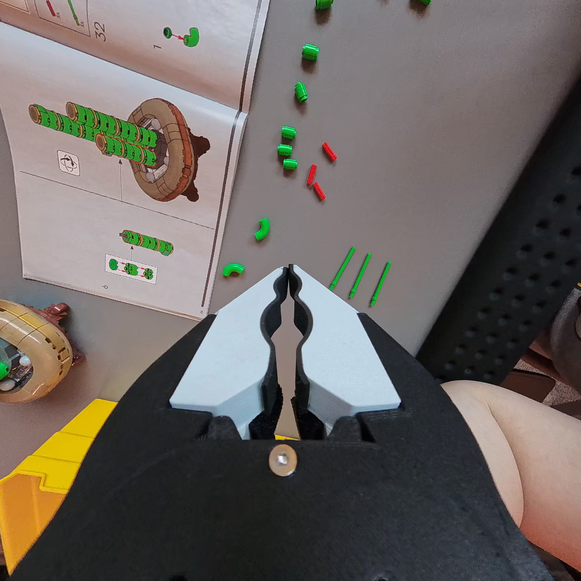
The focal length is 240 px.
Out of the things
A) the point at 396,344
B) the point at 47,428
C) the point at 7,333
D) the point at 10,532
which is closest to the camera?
the point at 396,344

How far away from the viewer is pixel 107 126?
7.41 inches

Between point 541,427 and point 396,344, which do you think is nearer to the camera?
point 396,344

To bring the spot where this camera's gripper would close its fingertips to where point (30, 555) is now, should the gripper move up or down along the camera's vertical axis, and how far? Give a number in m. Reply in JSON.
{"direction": "down", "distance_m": 0.060}

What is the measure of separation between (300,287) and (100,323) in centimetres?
25.5

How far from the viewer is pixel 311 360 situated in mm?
77

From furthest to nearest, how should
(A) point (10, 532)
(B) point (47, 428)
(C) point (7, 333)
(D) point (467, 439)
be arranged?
(B) point (47, 428), (A) point (10, 532), (C) point (7, 333), (D) point (467, 439)

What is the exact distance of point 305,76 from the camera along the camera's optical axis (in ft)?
0.607

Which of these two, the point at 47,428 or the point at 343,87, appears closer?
the point at 343,87

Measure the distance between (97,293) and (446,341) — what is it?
0.363 metres

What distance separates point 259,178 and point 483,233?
21.6 centimetres

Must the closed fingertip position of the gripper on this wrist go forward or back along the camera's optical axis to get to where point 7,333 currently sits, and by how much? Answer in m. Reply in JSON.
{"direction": "forward", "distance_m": 0.049}

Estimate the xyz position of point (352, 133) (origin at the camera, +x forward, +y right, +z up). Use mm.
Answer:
(199, 51, 129)

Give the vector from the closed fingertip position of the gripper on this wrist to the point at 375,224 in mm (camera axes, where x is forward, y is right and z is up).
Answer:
(75, 79, 47)

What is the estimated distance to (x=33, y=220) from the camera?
0.219 metres

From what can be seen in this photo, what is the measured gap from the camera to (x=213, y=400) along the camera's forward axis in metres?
0.065

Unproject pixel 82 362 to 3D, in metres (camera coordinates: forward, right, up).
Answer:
(0.277, -0.236, -0.081)

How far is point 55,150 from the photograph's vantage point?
0.646 feet

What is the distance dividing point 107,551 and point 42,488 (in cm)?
26.8

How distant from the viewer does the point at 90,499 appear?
0.048 meters

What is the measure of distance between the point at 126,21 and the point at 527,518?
0.460 meters

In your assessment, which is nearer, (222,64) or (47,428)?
(222,64)

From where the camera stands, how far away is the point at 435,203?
0.221 meters

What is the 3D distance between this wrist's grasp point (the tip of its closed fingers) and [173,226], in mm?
135

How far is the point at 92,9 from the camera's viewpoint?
16.2cm

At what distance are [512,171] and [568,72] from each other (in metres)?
0.071

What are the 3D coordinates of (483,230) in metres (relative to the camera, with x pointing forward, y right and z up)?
(0.231, 0.183, 0.057)
